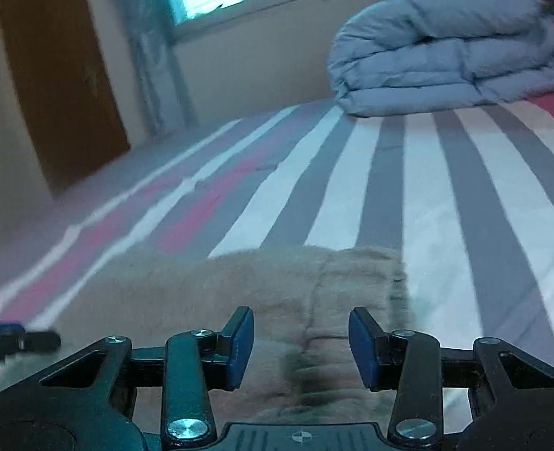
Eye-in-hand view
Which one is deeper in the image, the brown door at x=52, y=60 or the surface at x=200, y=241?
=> brown door at x=52, y=60
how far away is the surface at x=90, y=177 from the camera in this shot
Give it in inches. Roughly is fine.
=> 45
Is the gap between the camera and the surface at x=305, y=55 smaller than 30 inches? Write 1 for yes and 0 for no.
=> 0
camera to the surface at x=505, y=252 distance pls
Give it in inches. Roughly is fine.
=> 11
